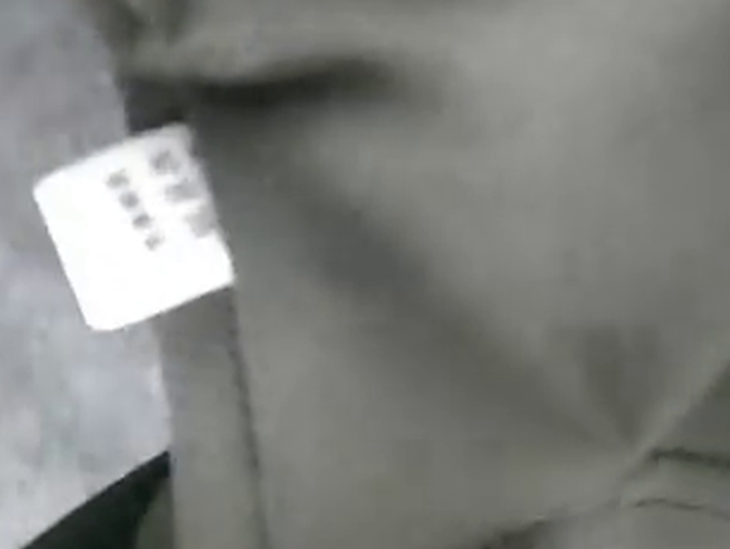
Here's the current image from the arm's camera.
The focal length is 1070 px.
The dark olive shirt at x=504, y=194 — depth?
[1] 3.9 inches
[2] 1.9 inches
1
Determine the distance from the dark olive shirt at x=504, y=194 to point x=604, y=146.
0.4 inches
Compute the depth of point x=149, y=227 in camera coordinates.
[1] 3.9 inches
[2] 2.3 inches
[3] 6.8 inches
1
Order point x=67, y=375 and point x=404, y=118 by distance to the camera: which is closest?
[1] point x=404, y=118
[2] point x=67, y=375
1
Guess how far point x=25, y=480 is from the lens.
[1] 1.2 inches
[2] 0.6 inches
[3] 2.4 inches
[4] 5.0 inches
4
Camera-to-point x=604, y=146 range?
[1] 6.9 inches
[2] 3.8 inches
2
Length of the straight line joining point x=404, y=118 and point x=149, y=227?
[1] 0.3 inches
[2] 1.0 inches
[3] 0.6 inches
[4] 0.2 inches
2
